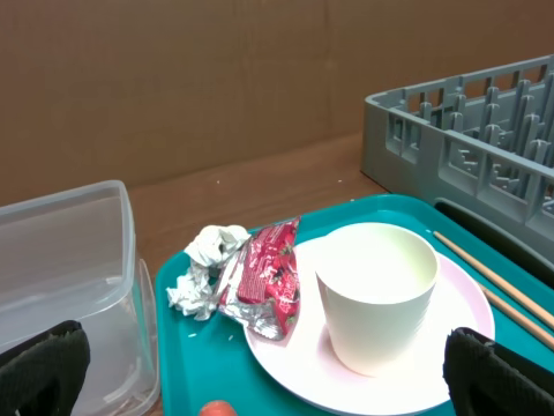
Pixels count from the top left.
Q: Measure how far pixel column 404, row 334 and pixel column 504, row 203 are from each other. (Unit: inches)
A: About 7.1 inches.
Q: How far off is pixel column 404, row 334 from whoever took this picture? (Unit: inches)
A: About 8.9 inches.
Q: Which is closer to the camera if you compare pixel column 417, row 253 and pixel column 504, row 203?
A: Pixel column 417, row 253.
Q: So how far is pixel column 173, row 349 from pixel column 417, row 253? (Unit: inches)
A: About 7.8 inches.
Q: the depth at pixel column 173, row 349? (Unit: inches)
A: About 11.7 inches.
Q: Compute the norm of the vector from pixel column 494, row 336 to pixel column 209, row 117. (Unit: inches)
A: About 18.6 inches.
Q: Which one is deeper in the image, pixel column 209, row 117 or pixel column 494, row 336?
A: Pixel column 209, row 117.
